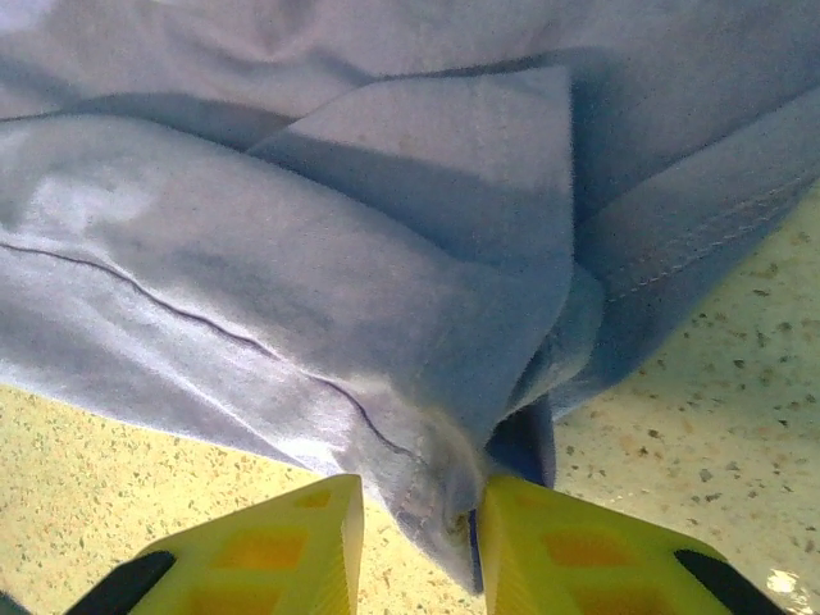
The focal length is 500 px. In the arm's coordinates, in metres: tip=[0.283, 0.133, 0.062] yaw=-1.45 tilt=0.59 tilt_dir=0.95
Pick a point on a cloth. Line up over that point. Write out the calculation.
Cloth: pixel (363, 237)
Going straight down, the gripper lands at: (438, 481)
Gap right in the image ≈ -0.027 m
Gap up in the image ≈ 0.052 m
Image right, in the arm's axes = (cos(yaw), sin(yaw)) = (cos(-1.45), sin(-1.45)) = (0.121, -0.993)
Image up, in the arm's axes = (-sin(yaw), cos(yaw)) = (0.993, 0.121)
Move = gap right · image right + gap up · image up = -0.027 · (0.121, -0.993) + 0.052 · (0.993, 0.121) = (0.048, 0.033) m
Goal = tip + move = (0.283, 0.133) + (0.048, 0.033) = (0.331, 0.166) m
Distance to move = √(0.048² + 0.033²) = 0.058 m
Lined up to begin with (within 0.02 m)? 0.058 ≥ 0.02, so no
